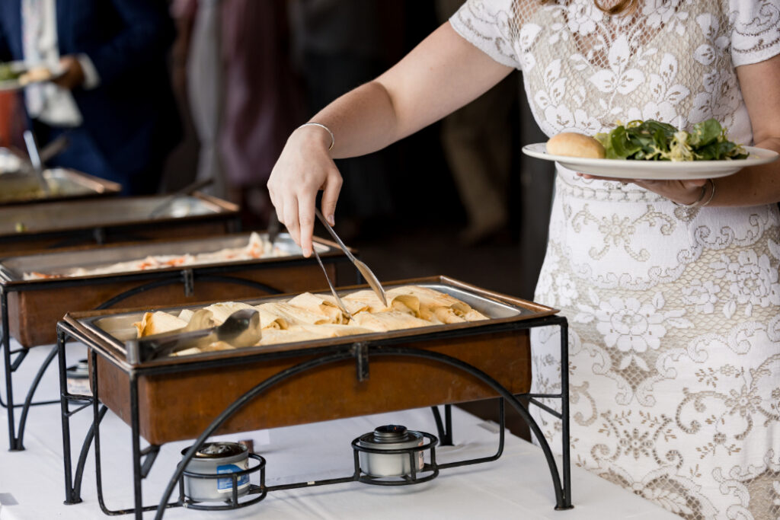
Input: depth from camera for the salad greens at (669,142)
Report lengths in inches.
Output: Approx. 75.4 inches.
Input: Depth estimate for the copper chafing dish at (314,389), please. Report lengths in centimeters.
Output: Approx. 180.1 centimeters.
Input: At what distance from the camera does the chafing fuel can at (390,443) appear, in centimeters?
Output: Approx. 196.0 centimeters.
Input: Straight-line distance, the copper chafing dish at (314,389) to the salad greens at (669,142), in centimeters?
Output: Approx. 54.0 centimeters.
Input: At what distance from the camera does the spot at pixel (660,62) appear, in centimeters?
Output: Approx. 214.4 centimeters.
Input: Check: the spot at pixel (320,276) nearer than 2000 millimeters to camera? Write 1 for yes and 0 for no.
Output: 0
